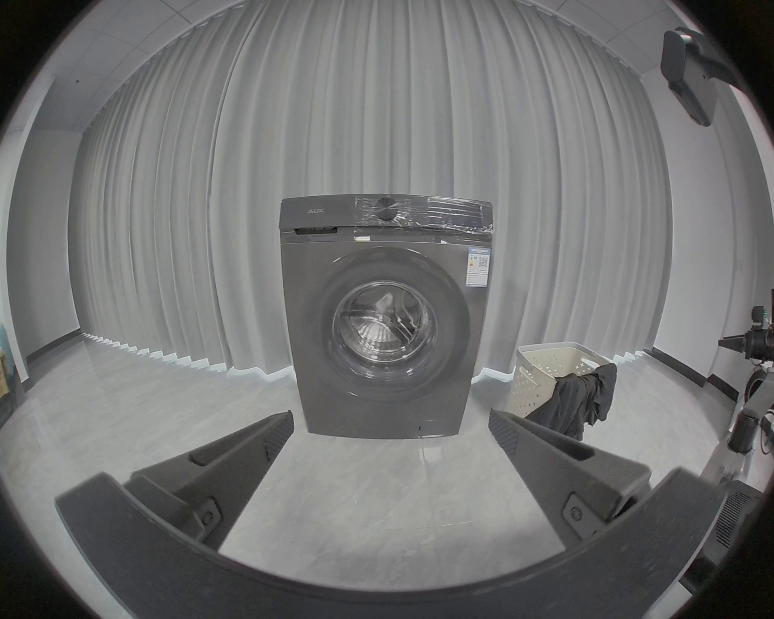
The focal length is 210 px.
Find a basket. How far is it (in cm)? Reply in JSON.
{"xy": [528, 392], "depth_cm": 64.5}
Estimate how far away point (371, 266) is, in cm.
55.6
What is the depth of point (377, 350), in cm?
69.2
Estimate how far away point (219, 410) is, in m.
0.794
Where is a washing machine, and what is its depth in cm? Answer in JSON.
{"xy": [385, 278], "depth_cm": 55.0}
